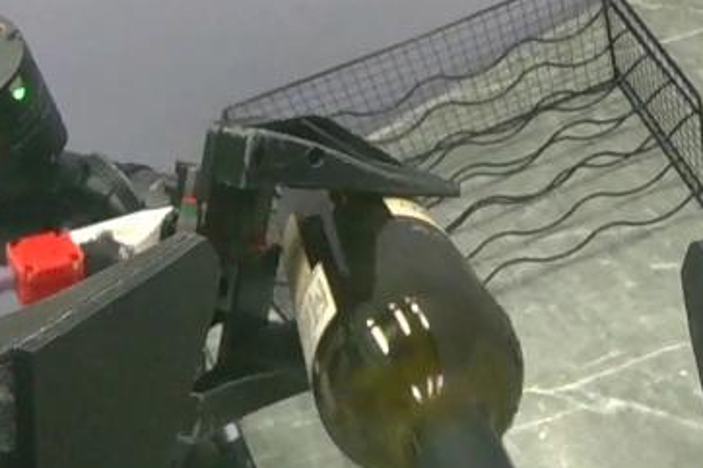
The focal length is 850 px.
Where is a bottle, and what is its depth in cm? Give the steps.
Position in the image: (410, 352)
Edges: (328, 433), (520, 387)
Apparent size = √((520 − 328)² + (433 − 387)²) = 197 px
True size ≈ 6.6 cm
Depth = focal length × true size / apparent size = 850 × 6.6 / 197 = 28.5 cm
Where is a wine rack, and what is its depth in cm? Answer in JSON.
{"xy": [536, 100], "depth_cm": 89.6}
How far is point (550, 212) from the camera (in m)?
0.790
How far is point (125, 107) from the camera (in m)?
0.788
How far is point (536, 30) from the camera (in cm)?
100.8
